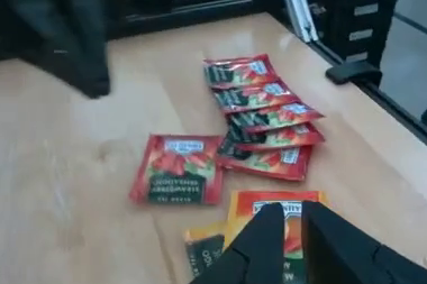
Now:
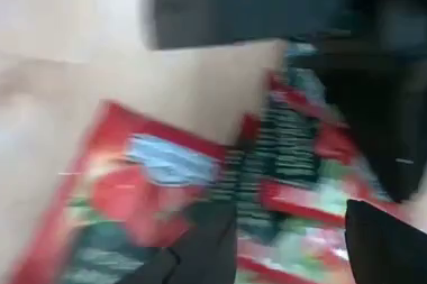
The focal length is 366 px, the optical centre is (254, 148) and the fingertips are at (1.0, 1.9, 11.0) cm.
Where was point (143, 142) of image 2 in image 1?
[171, 143]
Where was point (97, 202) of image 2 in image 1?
[155, 167]
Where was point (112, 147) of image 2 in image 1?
[157, 149]
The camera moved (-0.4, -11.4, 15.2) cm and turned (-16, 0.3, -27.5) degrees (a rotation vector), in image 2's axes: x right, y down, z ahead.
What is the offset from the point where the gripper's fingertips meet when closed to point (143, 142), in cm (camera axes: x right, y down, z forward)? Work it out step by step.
Match in image 1: (171, 143)
Lens distortion: small
Corrected for the turn = (171, 143) rotated by (16, -0.3, 27.5) degrees = (202, 0)
Parallax in y = 0 - 142 = -142 px
Pixels from centre = 0 - 148 = -148 px
Depth = (focal length · move down - pixels from centre · move ahead) / parallax = (366 · (-11.4) - (-148) · 15.2) / (-142) = (-4172.4 - (-2249.6)) / (-142) = -1922.8 / (-142) = 13.5 cm
Right of the camera = (x - centre x) · depth / focal length = (143 - 254) · 13.5 / 366 = -4.1 cm
Down from the camera = (y - centre y) · depth / focal length = (142 - 148) · 13.5 / 366 = -0.2 cm
Offset = (right, down, depth) - fingertips = (-4.1, -0.2, 13.5) - (1.0, 1.9, 11.0) = (-5.1, -2.1, 2.5) cm
If I closed now, would that point be between the fingertips? no
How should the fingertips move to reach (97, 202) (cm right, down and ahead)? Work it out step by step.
Match in image 1: (155, 167)
Lens distortion: small
Corrected for the turn = (155, 167) rotated by (16, -0.3, 27.5) degrees = (176, 16)
Parallax in y = 16 - 202 = -186 px
Pixels from centre = 16 - 148 = -132 px
Depth = (focal length · move down - pixels from centre · move ahead) / parallax = (366 · (-11.4) - (-132) · 15.2) / (-186) = (-4172.4 - (-2006.4)) / (-186) = -2166 / (-186) = 11.6 cm
Right of the camera = (x - centre x) · depth / focal length = (97 - 254) · 11.6 / 366 = -5.0 cm
Down from the camera = (y - centre y) · depth / focal length = (202 - 148) · 11.6 / 366 = 1.7 cm
Offset = (right, down, depth) - fingertips = (-5.0, 1.7, 11.6) - (1.0, 1.9, 11.0) = (-6.0, -0.2, 0.6) cm
If I closed now, would that point be between the fingertips? no
